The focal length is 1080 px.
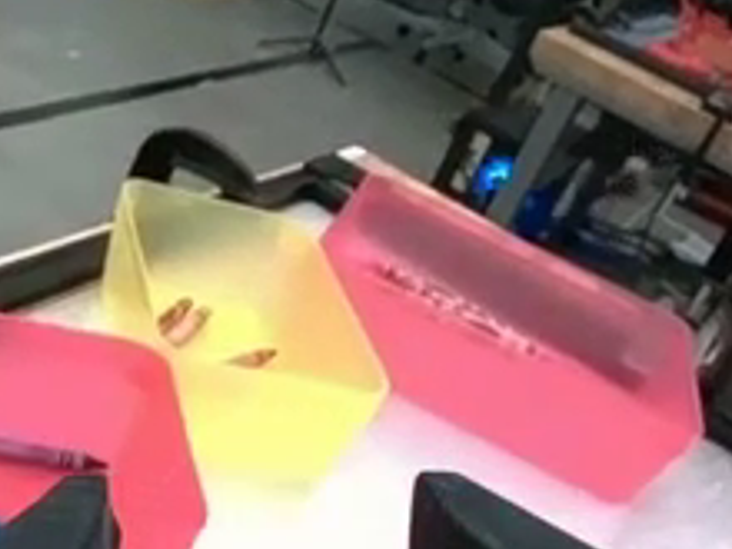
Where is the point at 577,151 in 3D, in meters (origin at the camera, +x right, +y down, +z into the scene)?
(0.414, -0.247, 2.329)

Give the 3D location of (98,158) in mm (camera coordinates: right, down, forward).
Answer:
(-648, -283, 2556)

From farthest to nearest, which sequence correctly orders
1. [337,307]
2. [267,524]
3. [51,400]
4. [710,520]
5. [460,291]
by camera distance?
1. [460,291]
2. [710,520]
3. [337,307]
4. [267,524]
5. [51,400]

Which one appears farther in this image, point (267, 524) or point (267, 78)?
point (267, 78)

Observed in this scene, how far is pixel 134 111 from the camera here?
2.91 m

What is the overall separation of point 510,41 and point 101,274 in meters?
3.30

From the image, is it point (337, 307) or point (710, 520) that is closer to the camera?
point (337, 307)

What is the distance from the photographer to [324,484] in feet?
1.90

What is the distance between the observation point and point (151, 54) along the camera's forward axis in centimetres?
334.2

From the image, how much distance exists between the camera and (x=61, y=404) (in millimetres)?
482

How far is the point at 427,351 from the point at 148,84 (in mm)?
2596

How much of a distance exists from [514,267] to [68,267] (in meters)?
0.34

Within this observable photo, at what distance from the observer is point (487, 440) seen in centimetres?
69.2

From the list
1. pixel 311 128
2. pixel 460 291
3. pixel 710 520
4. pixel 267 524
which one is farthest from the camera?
pixel 311 128

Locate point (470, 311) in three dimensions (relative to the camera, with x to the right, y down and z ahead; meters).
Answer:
(0.072, 0.027, 0.808)

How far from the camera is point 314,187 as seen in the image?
86.2 cm

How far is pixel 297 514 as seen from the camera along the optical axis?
1.791ft

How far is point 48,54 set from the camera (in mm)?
3001

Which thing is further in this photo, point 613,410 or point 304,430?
point 613,410

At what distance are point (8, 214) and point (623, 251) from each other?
1.60m

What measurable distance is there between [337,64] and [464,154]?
1156 millimetres

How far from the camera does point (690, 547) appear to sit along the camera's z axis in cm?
68.5

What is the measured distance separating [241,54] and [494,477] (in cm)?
316.7
